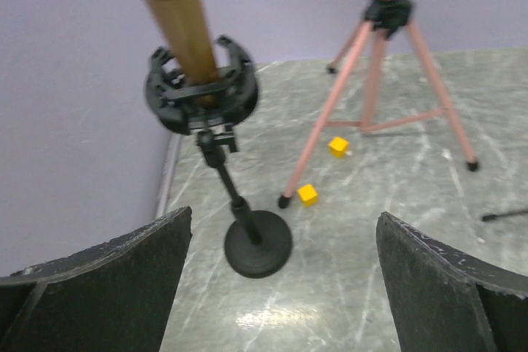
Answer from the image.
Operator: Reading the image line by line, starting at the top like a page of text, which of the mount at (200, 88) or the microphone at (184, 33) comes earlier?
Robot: The microphone
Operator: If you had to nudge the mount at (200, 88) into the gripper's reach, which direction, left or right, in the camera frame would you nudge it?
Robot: Right
